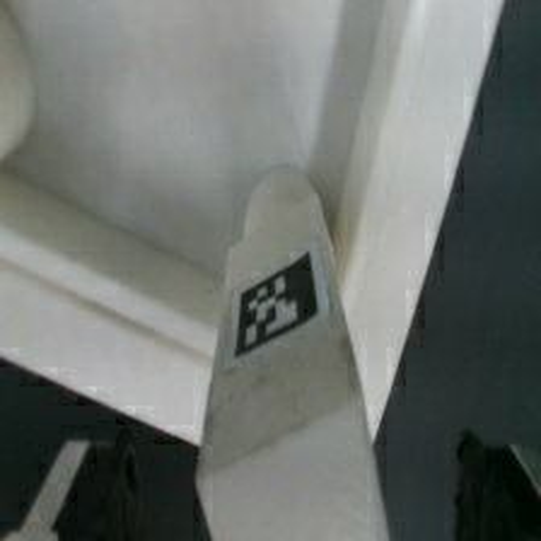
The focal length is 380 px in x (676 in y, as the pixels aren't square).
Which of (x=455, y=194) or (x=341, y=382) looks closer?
(x=341, y=382)

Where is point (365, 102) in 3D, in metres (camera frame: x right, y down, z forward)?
(0.034, -0.034, 0.142)

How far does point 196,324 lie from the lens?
0.136 m

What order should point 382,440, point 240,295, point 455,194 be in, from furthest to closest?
point 382,440, point 455,194, point 240,295

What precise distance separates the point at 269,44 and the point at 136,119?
0.052 metres

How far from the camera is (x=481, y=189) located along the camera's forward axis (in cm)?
15.8

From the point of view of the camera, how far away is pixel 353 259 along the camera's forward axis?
0.431 feet

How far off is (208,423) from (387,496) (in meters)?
0.143

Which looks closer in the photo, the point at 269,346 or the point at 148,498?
the point at 269,346

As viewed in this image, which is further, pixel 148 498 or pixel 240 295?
pixel 148 498

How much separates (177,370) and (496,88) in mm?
136

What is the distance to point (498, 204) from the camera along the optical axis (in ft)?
0.524

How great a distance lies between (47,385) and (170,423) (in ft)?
0.225

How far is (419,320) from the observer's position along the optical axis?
170 mm

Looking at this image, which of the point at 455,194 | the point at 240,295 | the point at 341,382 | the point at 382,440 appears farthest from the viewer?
the point at 382,440

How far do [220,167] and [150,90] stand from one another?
0.098 feet

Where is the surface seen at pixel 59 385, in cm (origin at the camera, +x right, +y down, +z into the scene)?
(-9.6, 3.0, 17.1)

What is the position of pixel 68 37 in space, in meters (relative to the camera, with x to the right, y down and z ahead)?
(-0.073, -0.046, 0.136)

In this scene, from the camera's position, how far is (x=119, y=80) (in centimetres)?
14.0

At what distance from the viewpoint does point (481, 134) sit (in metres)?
0.153

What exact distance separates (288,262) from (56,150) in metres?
0.098

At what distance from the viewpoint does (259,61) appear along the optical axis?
0.462 ft

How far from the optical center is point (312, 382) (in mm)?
72
